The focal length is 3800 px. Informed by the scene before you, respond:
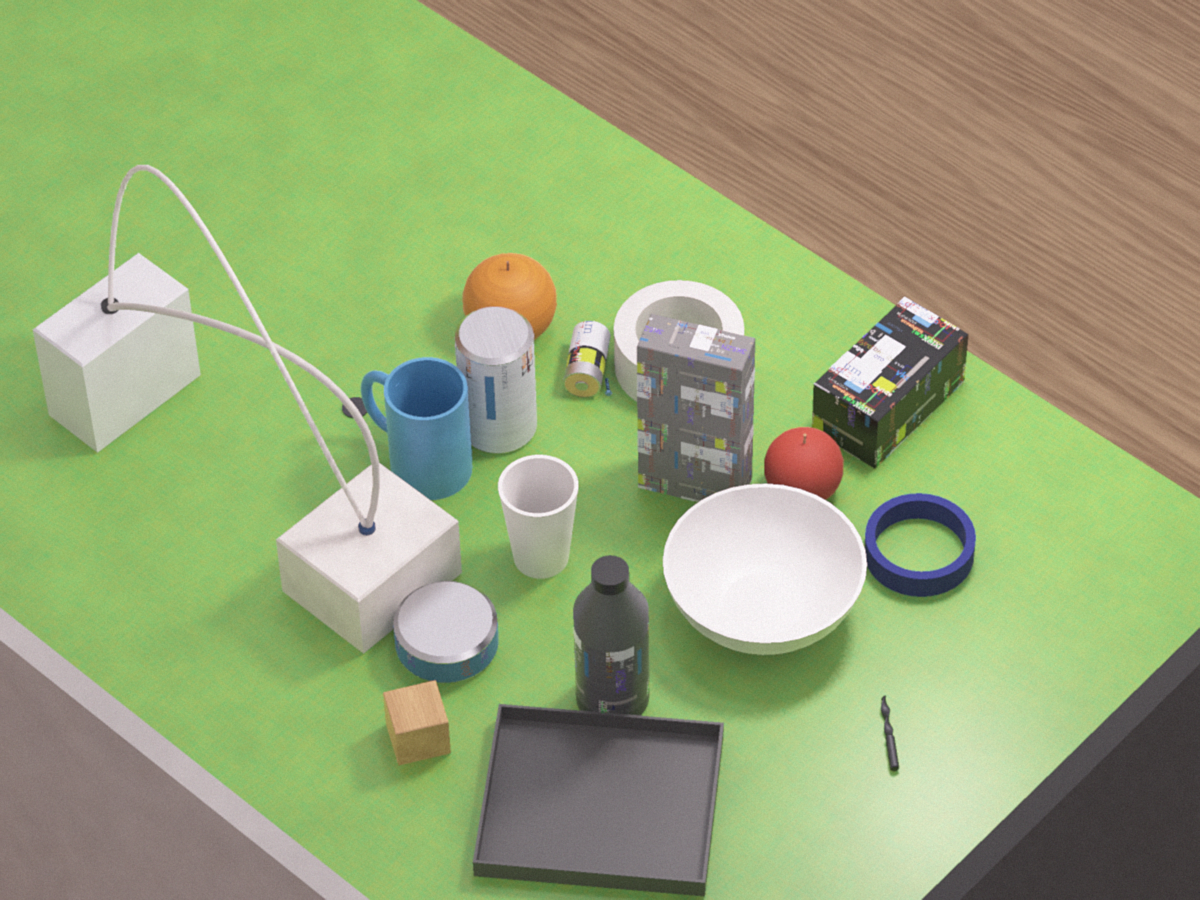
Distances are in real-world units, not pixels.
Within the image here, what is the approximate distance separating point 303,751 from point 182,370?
1.348 feet

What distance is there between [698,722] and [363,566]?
0.30 metres

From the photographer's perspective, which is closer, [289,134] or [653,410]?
[653,410]

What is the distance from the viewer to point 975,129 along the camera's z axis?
4450 millimetres

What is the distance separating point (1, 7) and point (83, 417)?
57.1 cm

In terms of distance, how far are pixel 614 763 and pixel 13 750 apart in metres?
0.48

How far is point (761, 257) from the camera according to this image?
3409mm

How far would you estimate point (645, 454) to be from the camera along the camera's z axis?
320.0 cm

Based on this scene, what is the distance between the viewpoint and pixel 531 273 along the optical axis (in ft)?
10.83

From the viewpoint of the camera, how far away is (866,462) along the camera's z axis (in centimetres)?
324.8

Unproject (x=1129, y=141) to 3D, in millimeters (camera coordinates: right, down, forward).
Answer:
(617, -360, 4433)

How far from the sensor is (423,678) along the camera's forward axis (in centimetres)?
310.2

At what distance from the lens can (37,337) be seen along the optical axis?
321.6cm

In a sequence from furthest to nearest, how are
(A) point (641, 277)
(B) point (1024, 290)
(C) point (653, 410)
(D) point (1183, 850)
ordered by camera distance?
(B) point (1024, 290)
(A) point (641, 277)
(C) point (653, 410)
(D) point (1183, 850)

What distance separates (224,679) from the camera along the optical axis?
10.206 feet

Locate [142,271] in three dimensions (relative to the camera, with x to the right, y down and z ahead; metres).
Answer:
(-0.391, -0.153, 3.253)

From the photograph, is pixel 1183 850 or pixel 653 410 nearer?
pixel 1183 850
